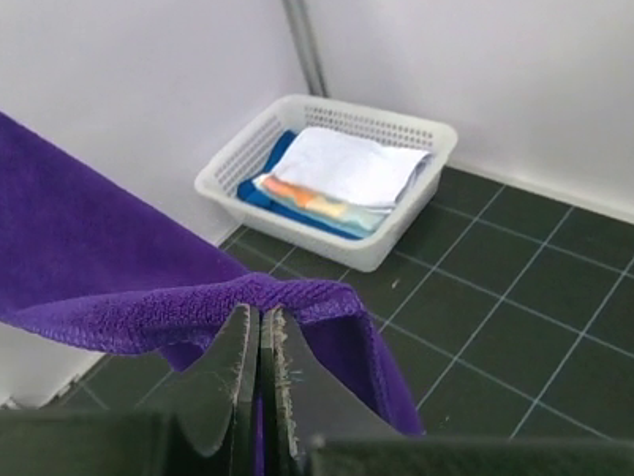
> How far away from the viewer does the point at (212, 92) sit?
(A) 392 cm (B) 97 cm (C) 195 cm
(B) 97 cm
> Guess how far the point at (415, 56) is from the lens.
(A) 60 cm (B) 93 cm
(B) 93 cm
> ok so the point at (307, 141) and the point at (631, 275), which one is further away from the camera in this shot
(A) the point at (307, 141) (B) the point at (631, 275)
(A) the point at (307, 141)
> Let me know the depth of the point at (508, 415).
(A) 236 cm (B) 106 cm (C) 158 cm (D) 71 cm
(D) 71 cm
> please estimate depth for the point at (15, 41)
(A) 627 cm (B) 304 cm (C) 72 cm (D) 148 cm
(C) 72 cm
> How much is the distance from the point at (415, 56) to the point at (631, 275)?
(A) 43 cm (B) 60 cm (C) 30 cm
(A) 43 cm
